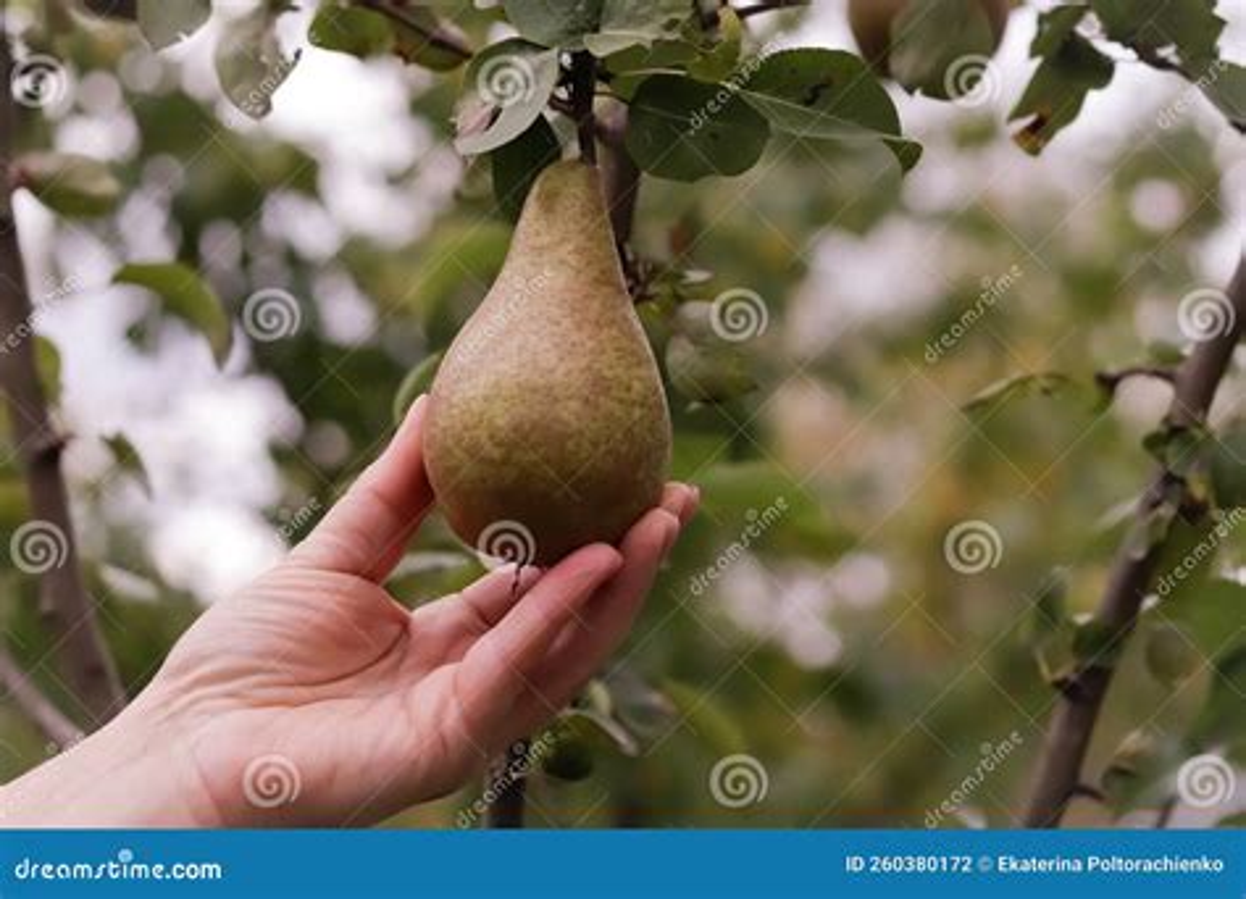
Question: Quick one: pixel (x=335, y=1) or the pear seen at (x=550, y=392), which is farther out from the camera? Use a full sentence.
Answer: Of the pear seen at (x=550, y=392) and pixel (x=335, y=1), the one with the larger depth is pixel (x=335, y=1).

Question: From where the camera is, is the green leaf seen at (x=826, y=98) the more distant one compared to pixel (x=1152, y=542)? (yes/no)
Answer: No

Question: I'd like to know the distance between the green leaf seen at (x=826, y=98) and the pear seen at (x=550, y=392). Use m. Use a full sentence.
Answer: The 3D distance between the green leaf seen at (x=826, y=98) and the pear seen at (x=550, y=392) comes to 0.108 meters.

Question: how far pixel (x=335, y=1) from pixel (x=358, y=545)
Use m. Tell me briefly.
Answer: The distance from pixel (x=335, y=1) to pixel (x=358, y=545) is 0.162 meters.

Question: From the camera's point of view, is pixel (x=358, y=545) more than 1.6 meters away? (yes/no)
Answer: No

Question: So how far away from us is pixel (x=264, y=676) in this picture (m)? Tell me briefly.
Answer: The photo places pixel (x=264, y=676) at a depth of 0.895 meters.

